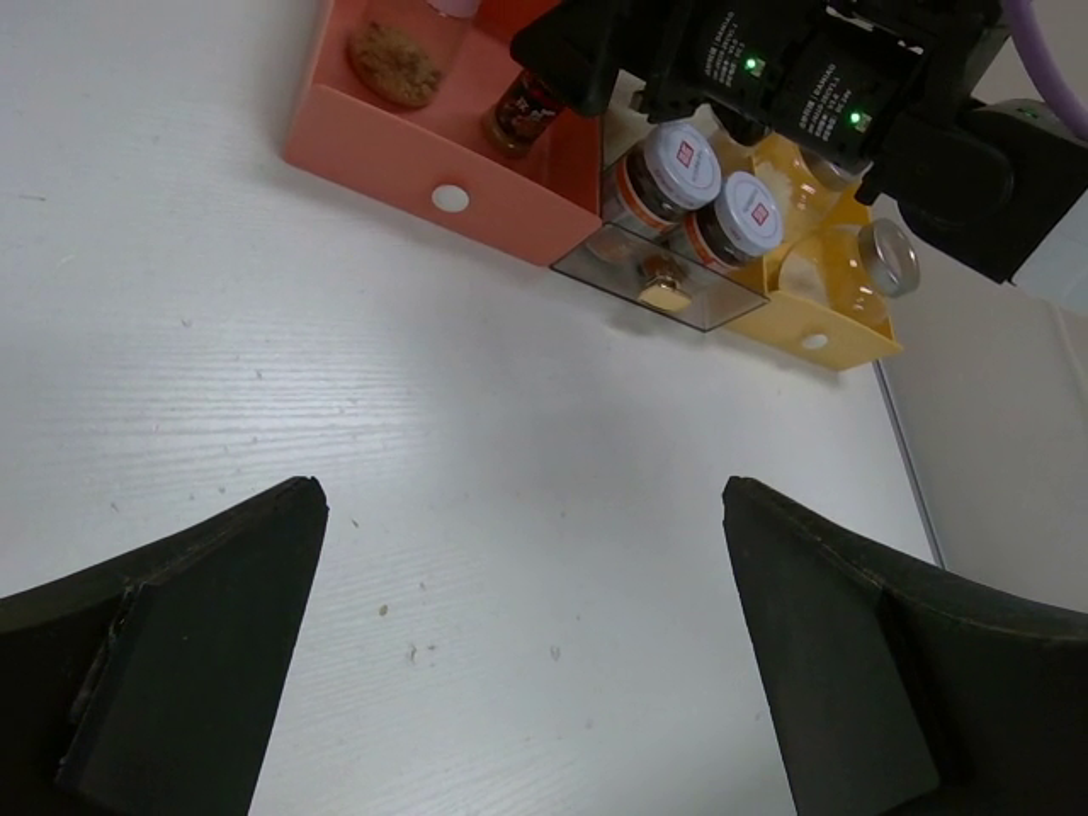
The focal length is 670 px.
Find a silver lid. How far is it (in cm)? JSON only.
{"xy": [889, 259], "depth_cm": 54.7}
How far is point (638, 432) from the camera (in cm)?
47.6
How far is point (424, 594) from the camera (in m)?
0.35
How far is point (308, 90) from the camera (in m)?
0.33
